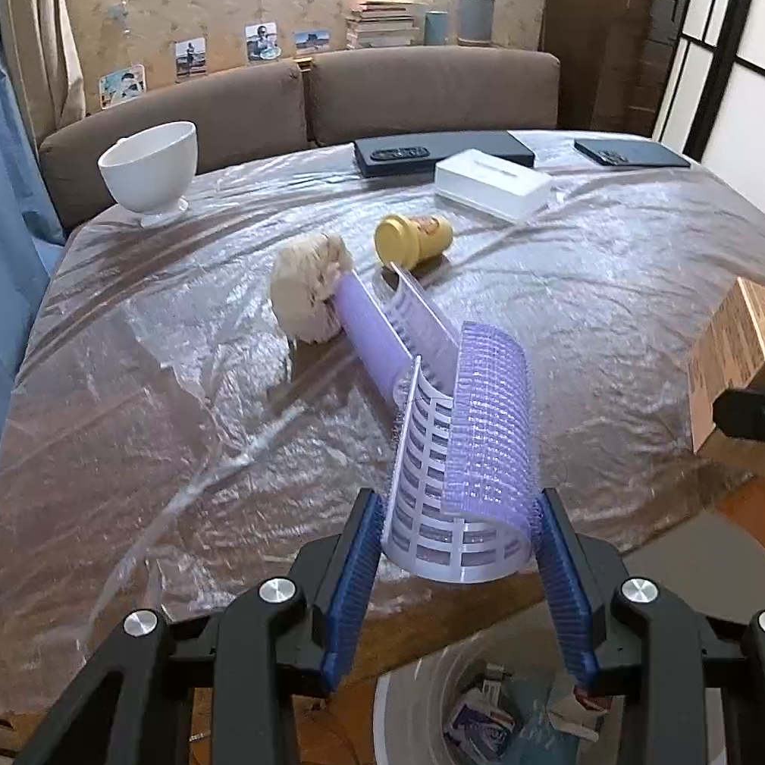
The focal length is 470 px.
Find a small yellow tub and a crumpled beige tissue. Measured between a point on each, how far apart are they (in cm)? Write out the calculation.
Small yellow tub: pixel (414, 240), depth ≈ 25.6 cm
Crumpled beige tissue: pixel (308, 286), depth ≈ 20.2 cm
Offset in the image plane ≈ 5.9 cm
Depth offset = 25.6 − 20.2 = 5.4 cm
Straight-line distance = √(offset in the image plane² + depth offset²) = √(5.9² + 5.4²) = 8.0 cm
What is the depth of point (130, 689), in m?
0.043
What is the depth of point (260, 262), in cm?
27.5
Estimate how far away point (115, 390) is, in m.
0.200
